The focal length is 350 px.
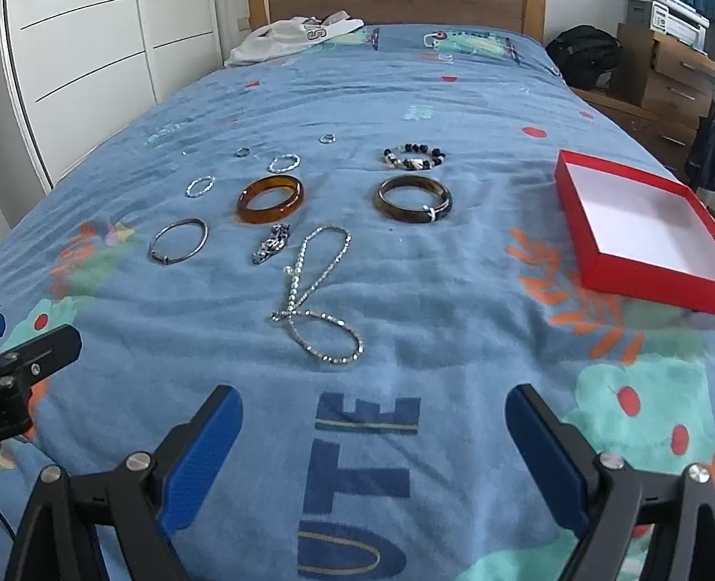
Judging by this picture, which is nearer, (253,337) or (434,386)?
(434,386)

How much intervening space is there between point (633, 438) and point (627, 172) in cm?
33.8

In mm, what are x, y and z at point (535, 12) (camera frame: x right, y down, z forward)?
(854, -1373, 1158)

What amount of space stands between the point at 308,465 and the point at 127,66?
1.661 m

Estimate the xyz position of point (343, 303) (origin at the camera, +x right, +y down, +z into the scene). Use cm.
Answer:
(-1.0, 1.0, 25.4)

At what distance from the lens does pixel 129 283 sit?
0.971 feet

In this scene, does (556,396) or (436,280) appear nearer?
(556,396)

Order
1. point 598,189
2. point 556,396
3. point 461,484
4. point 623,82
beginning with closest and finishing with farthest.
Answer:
point 461,484
point 556,396
point 598,189
point 623,82

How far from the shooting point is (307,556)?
0.467ft

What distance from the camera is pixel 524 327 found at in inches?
8.87

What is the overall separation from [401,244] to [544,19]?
5.988ft

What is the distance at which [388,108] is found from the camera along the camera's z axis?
22.43 inches

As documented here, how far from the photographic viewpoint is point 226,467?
17.8 cm

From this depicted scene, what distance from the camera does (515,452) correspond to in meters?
0.169

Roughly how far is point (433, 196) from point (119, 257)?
0.347 metres

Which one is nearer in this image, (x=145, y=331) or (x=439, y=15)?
(x=145, y=331)

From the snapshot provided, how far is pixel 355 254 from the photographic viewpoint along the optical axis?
0.287m

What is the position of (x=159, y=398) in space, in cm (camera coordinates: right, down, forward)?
(-14.0, 7.5, 21.1)

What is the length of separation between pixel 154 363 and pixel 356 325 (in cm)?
15.7

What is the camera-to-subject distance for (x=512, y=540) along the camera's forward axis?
0.445 feet

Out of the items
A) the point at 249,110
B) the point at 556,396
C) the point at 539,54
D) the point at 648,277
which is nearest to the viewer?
the point at 556,396

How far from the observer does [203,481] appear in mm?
78

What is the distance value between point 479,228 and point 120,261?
37.0cm
